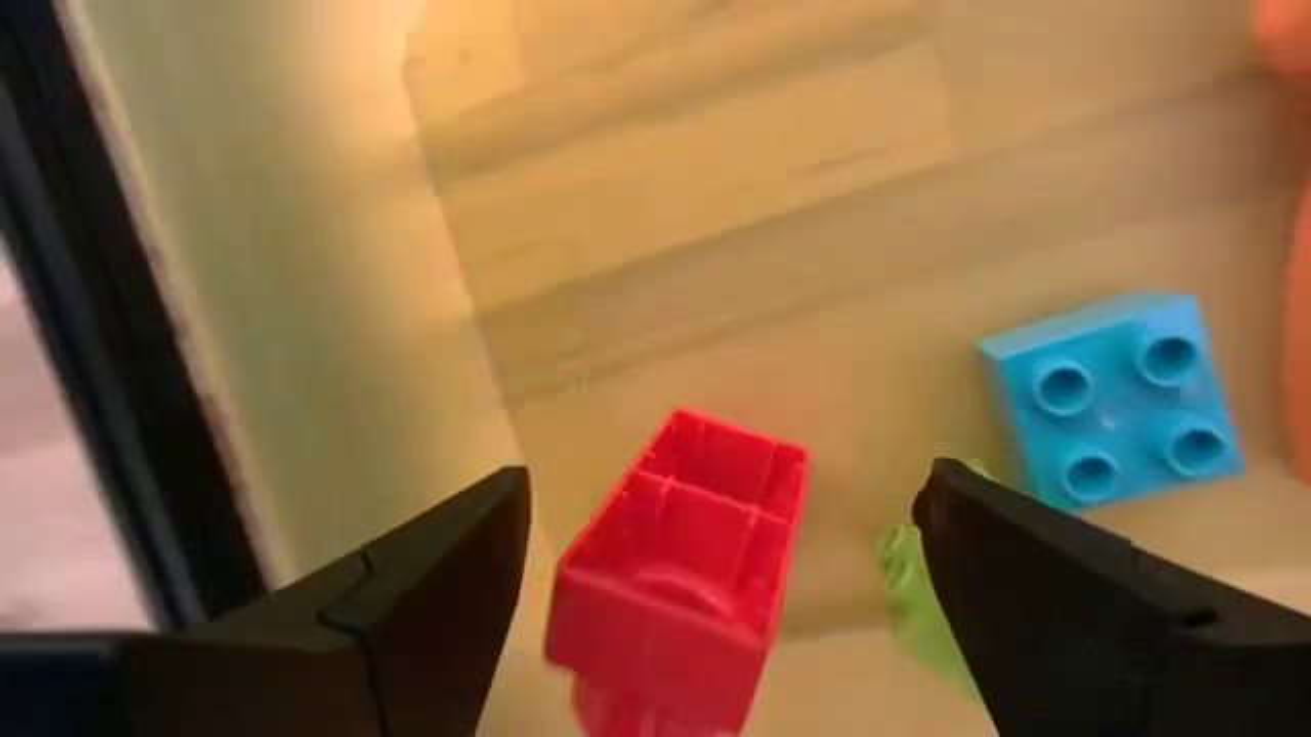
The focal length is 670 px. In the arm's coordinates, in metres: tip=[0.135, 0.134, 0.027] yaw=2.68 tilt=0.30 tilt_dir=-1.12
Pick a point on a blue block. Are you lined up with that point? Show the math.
Blue block: pixel (1117, 400)
Spot straight below the gripper: (744, 443)
Offset right in the picture ≈ 0.065 m
Offset up in the picture ≈ 0.013 m
Picture right, in the arm's axes = (cos(yaw), sin(yaw)) = (cos(2.68), sin(2.68)) = (-0.895, 0.445)
Picture up, in the arm's axes = (-sin(yaw), cos(yaw)) = (-0.445, -0.895)
Move = offset right · picture right + offset up · picture up = 0.065 · (-0.895, 0.445) + 0.013 · (-0.445, -0.895) = (-0.064, 0.017) m
New position = tip + move = (0.135, 0.134) + (-0.064, 0.017) = (0.071, 0.151) m
Length of the move = √((-0.064)² + 0.017²) = 0.066 m
Lined up (within 0.02 m)? 0.066 ≥ 0.02, so no
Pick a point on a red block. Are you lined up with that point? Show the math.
Red block: pixel (674, 564)
Spot straight below the gripper: (744, 443)
Offset right in the picture ≈ -0.007 m
Offset up in the picture ≈ -0.013 m
Picture right, in the arm's axes = (cos(yaw), sin(yaw)) = (cos(2.68), sin(2.68)) = (-0.895, 0.445)
Picture up, in the arm's axes = (-sin(yaw), cos(yaw)) = (-0.445, -0.895)
Move = offset right · picture right + offset up · picture up = -0.007 · (-0.895, 0.445) + (-0.013) · (-0.445, -0.895) = (0.012, 0.009) m
New position = tip + move = (0.135, 0.134) + (0.012, 0.009) = (0.147, 0.143) m
Length of the move = √(0.012² + 0.009²) = 0.015 m
Lined up (within 0.02 m)? 0.015 < 0.02, so yes
